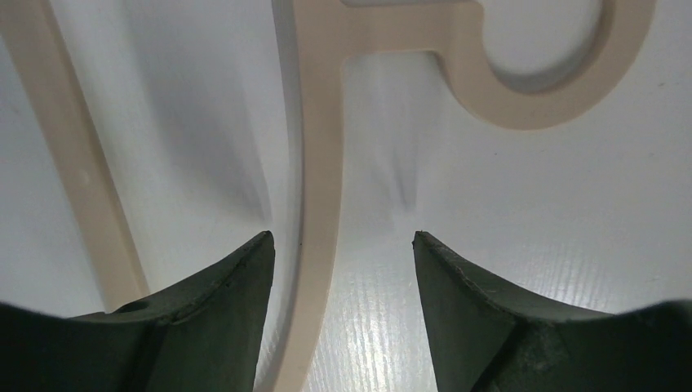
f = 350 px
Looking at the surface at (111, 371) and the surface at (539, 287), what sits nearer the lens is the surface at (111, 371).
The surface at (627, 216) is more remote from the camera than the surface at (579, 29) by 0.034 meters.
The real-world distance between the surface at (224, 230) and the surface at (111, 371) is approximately 0.111 meters.
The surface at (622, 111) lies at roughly 0.149 meters from the camera.
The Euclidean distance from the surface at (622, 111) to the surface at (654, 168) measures 0.036 meters.
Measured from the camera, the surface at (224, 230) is 0.160 meters away.
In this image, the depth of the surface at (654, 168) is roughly 0.160 meters.
